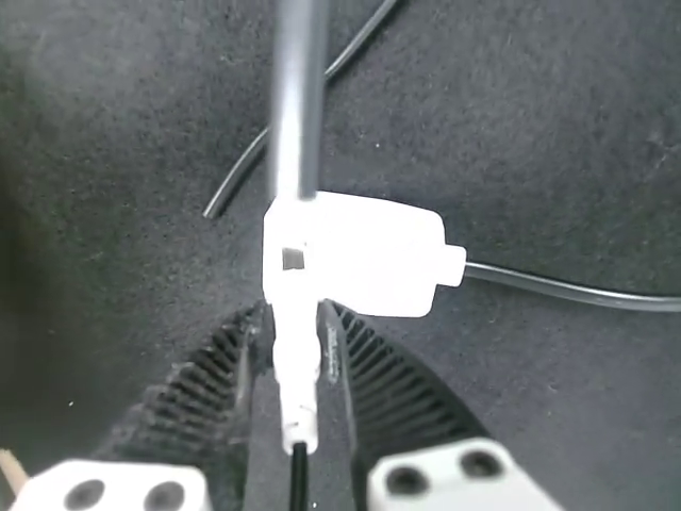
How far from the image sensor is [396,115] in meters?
0.122

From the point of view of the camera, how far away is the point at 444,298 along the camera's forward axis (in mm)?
147

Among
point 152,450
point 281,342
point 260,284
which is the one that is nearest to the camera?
point 152,450

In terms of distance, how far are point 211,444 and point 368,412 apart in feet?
0.095

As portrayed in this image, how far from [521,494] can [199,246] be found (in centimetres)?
10.4

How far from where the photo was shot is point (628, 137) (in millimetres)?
123

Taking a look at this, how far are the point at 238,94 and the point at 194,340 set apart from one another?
0.081 m

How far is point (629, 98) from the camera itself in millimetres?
118

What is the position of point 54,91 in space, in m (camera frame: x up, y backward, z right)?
(0.040, -0.123, -0.071)

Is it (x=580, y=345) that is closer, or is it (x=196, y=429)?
(x=196, y=429)

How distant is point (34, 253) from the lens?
0.145 metres

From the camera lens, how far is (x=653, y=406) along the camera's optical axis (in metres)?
0.164

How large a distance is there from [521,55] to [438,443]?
89 mm

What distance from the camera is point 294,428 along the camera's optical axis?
4.42 inches

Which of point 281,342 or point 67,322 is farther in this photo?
point 67,322

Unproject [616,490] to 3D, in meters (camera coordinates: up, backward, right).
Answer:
(-0.093, -0.185, 0.108)

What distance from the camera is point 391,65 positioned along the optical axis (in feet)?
0.384

